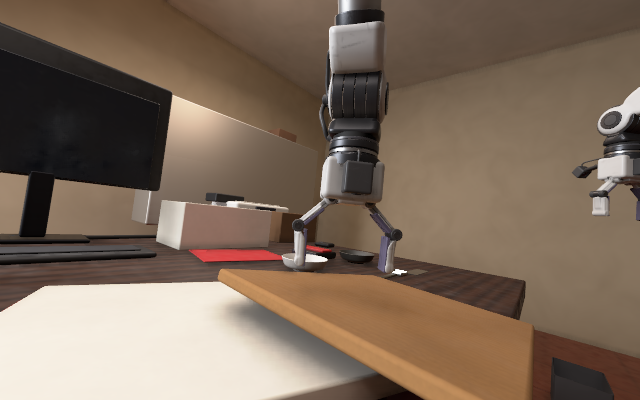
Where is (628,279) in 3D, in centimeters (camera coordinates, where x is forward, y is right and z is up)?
(233.0, 275.3, -70.9)

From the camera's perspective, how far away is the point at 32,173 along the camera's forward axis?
85.0cm

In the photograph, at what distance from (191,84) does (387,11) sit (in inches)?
87.23

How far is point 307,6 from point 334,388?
124.60 inches

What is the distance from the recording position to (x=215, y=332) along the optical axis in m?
0.289

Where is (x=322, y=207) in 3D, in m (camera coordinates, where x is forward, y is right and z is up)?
(0.322, 0.003, -0.009)

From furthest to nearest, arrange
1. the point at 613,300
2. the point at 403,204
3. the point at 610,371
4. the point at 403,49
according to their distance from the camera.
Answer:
the point at 403,204 → the point at 403,49 → the point at 613,300 → the point at 610,371

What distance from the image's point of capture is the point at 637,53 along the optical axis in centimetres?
244.8

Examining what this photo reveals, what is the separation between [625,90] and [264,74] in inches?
155.52

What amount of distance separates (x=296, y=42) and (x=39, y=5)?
2.248 m

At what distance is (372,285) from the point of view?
0.518 m

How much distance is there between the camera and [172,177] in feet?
6.245

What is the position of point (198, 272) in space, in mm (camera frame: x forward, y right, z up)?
(683, -318, -190)

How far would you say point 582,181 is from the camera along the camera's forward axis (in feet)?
8.491

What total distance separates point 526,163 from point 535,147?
0.615ft

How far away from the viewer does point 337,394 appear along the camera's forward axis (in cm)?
22.2

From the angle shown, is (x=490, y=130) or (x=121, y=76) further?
(x=490, y=130)

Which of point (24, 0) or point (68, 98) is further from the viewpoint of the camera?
point (24, 0)

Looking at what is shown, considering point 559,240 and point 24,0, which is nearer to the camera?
point 24,0

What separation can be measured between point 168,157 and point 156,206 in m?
0.359

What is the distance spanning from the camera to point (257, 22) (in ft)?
9.476

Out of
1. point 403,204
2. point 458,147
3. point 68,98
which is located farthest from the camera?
point 403,204

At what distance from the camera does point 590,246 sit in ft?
8.211
